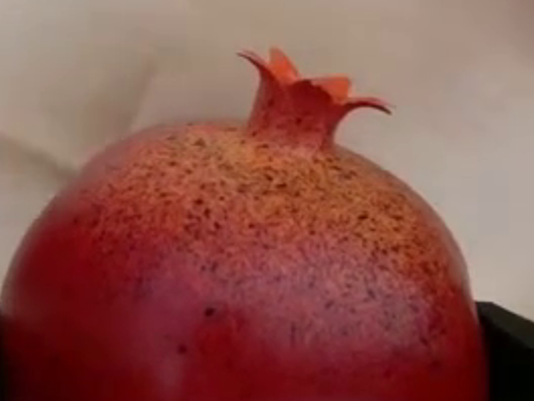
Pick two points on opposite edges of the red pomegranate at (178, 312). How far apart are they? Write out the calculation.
Real size ≈ 6.6 cm
Endpoints: (1, 312), (474, 312)
Apparent size = 474 − 1 = 473 px
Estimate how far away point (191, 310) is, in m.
0.080
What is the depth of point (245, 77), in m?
0.142
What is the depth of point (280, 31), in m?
0.140
